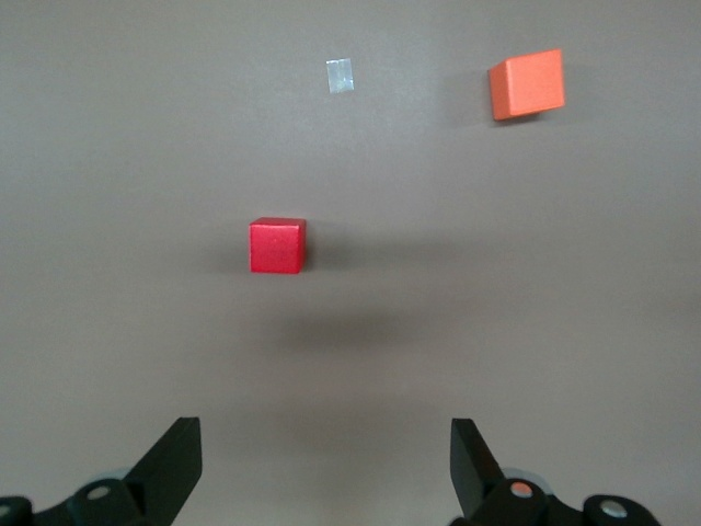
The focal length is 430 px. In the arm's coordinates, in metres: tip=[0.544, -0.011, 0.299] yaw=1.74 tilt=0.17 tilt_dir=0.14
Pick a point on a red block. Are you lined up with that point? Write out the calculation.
Red block: pixel (278, 238)
Spot straight below the gripper: (345, 251)
Offset right in the image ≈ -0.061 m
Offset up in the image ≈ 0.027 m
Image right, in the arm's axes = (cos(yaw), sin(yaw)) = (cos(1.74), sin(1.74)) = (-0.168, 0.986)
Image up, in the arm's axes = (-sin(yaw), cos(yaw)) = (-0.986, -0.168)
Move = offset right · image right + offset up · image up = -0.061 · (-0.168, 0.986) + 0.027 · (-0.986, -0.168) = (-0.016, -0.065) m
Target = tip + move = (0.544, -0.011) + (-0.016, -0.065) = (0.528, -0.076) m
Length of the move = √((-0.016)² + (-0.065)²) = 0.067 m
Lined up (within 0.02 m)? 0.067 ≥ 0.02, so no
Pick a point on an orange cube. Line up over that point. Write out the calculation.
Orange cube: pixel (527, 84)
Spot straight below the gripper: (345, 251)
Offset right in the image ≈ 0.167 m
Offset up in the image ≈ 0.160 m
Image right, in the arm's axes = (cos(yaw), sin(yaw)) = (cos(1.74), sin(1.74)) = (-0.168, 0.986)
Image up, in the arm's axes = (-sin(yaw), cos(yaw)) = (-0.986, -0.168)
Move = offset right · image right + offset up · image up = 0.167 · (-0.168, 0.986) + 0.160 · (-0.986, -0.168) = (-0.186, 0.138) m
Target = tip + move = (0.544, -0.011) + (-0.186, 0.138) = (0.358, 0.127) m
Length of the move = √((-0.186)² + 0.138²) = 0.232 m
Lined up already (within 0.02 m)? 0.232 ≥ 0.02, so no
